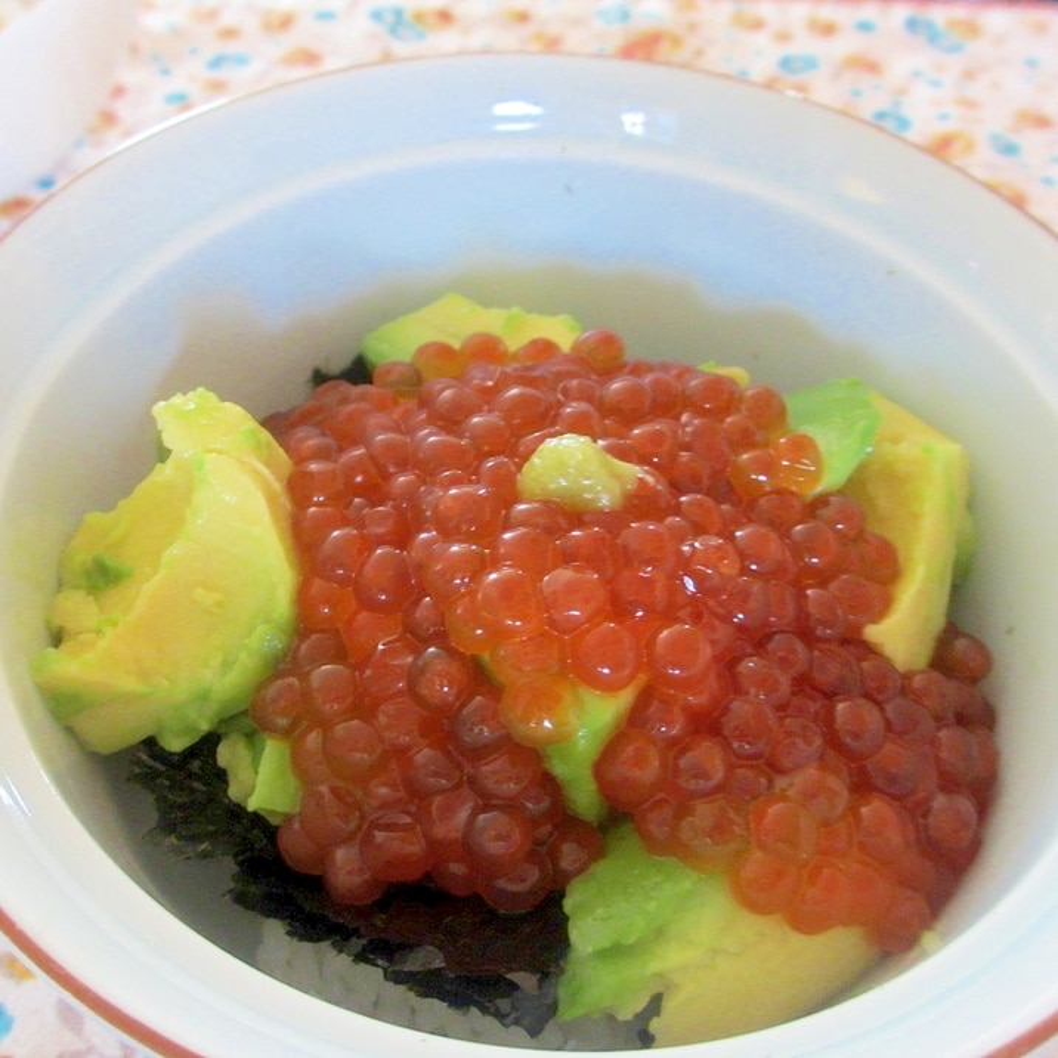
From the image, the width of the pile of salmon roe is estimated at seven centimetres.
